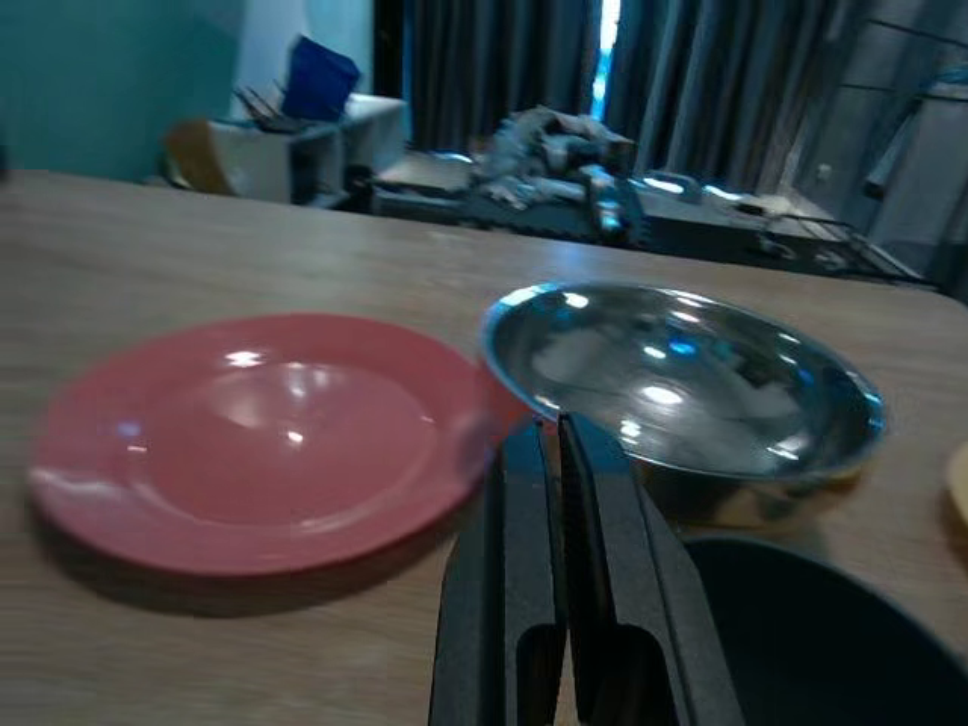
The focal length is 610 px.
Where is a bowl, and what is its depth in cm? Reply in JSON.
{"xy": [747, 427], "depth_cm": 27.7}
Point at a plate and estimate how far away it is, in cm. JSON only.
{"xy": [280, 442], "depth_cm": 29.1}
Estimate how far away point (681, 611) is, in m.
0.07
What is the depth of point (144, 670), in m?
0.19
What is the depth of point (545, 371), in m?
0.28
